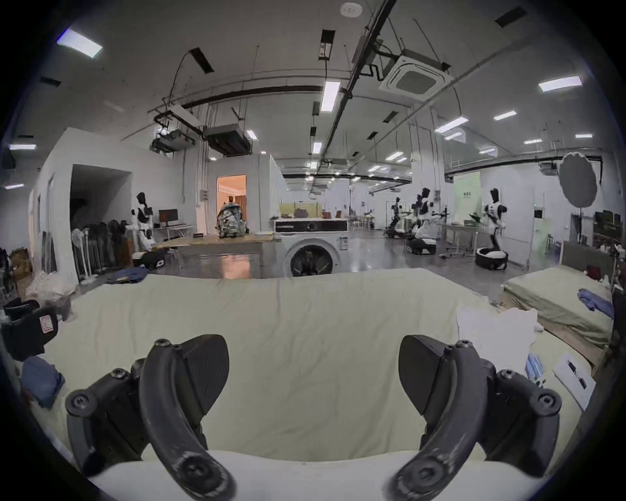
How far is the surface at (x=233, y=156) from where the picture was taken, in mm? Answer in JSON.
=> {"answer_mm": 5701}
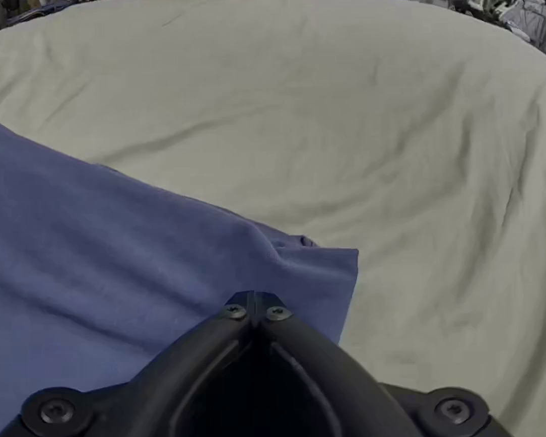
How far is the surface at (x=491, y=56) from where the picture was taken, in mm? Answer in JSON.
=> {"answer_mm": 352}
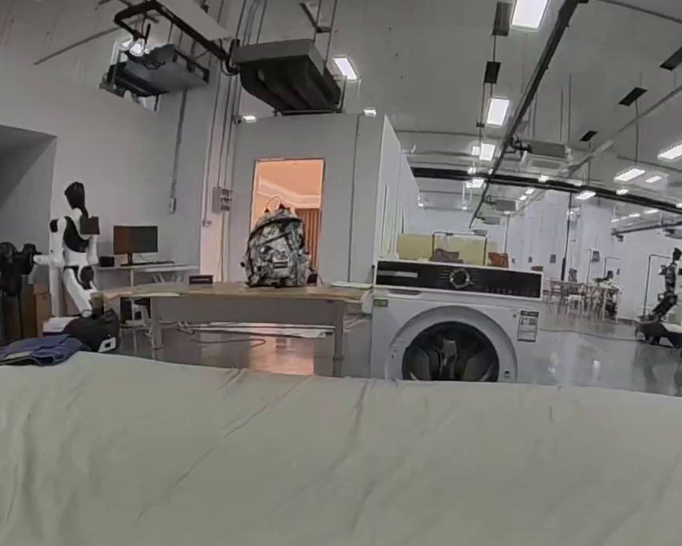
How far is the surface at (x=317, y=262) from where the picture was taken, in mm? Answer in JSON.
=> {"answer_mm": 6700}
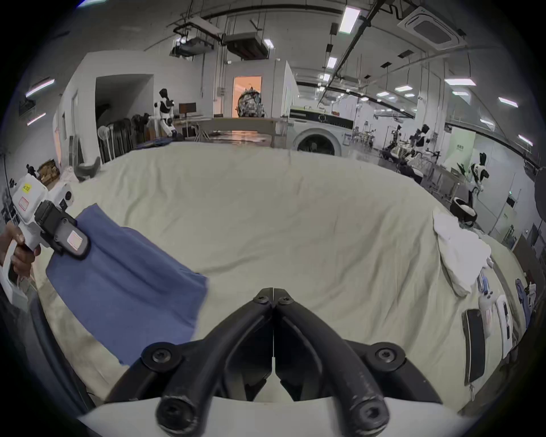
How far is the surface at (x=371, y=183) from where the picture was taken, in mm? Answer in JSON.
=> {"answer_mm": 547}
